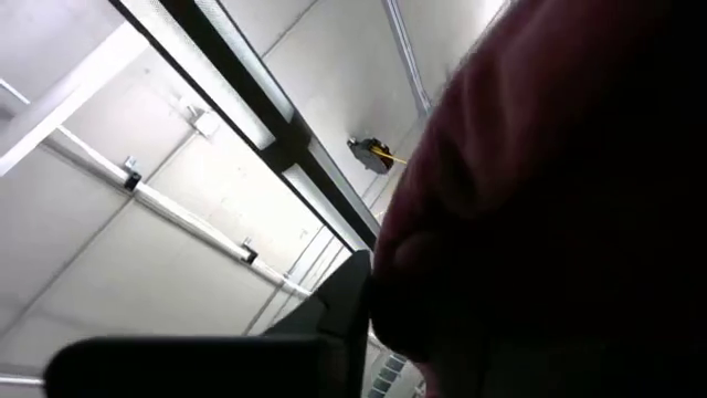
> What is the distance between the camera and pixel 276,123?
44.9 in
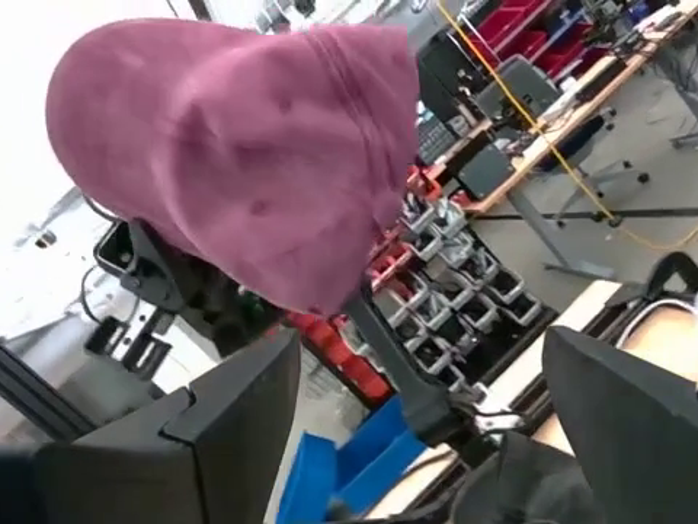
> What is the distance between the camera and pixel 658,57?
96.8 in
